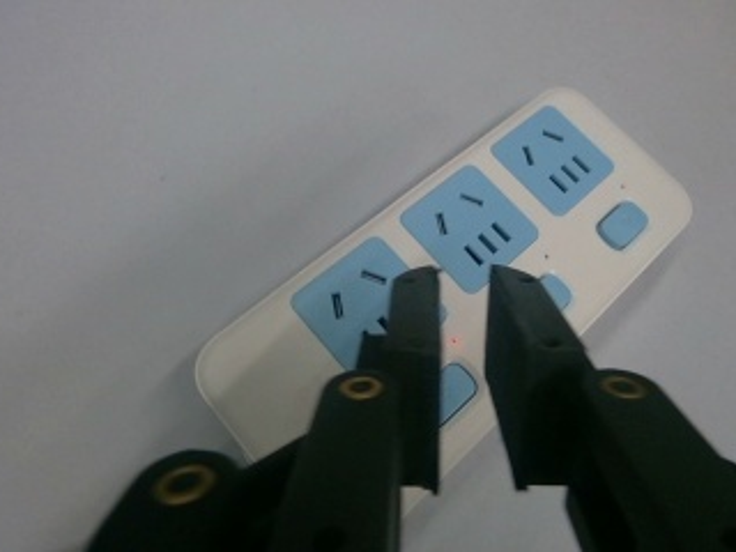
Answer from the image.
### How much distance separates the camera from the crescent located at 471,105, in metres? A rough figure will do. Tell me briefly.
I don't see any crescent in this image.

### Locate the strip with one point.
619,173

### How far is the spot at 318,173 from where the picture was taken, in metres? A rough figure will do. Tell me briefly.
Maybe 0.20 m.

